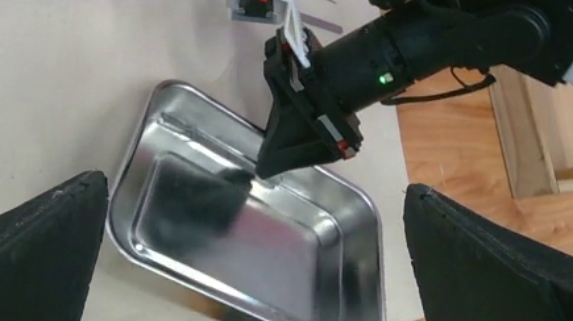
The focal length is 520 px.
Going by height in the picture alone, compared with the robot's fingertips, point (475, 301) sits lower.
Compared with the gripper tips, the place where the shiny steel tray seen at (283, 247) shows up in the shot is lower.
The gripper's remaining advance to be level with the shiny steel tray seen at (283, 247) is 13.0 cm.
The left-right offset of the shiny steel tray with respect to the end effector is 2.3 cm to the right.
